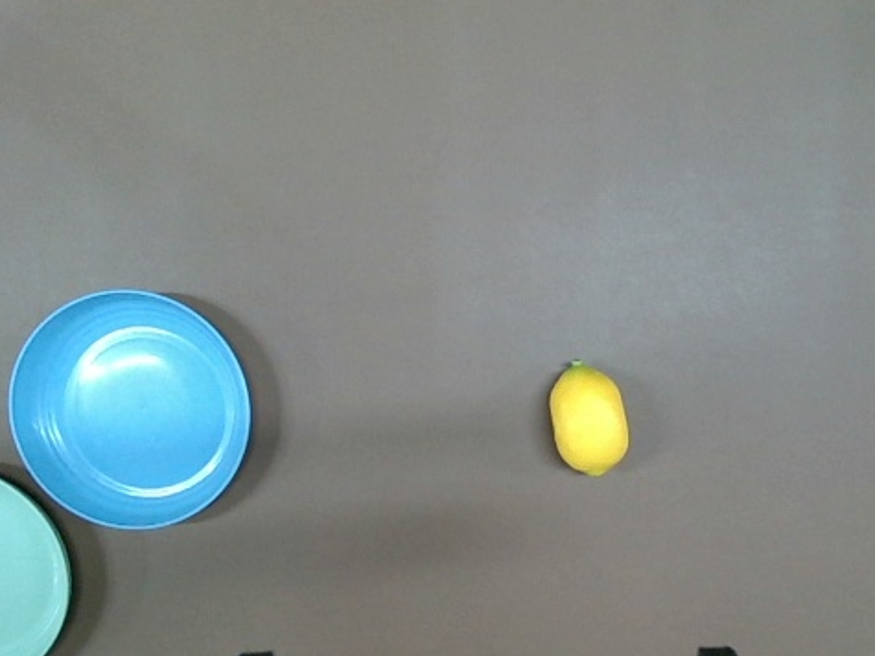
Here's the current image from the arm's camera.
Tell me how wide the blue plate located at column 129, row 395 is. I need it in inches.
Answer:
It measures about 7.7 inches.
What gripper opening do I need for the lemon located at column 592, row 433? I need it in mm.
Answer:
Maybe 56 millimetres.
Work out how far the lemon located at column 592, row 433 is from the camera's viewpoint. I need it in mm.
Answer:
It's about 551 millimetres away.
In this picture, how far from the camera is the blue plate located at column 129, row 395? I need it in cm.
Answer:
It's 59.5 centimetres away.
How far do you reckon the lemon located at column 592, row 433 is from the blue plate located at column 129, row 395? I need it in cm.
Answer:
approx 38.8 centimetres
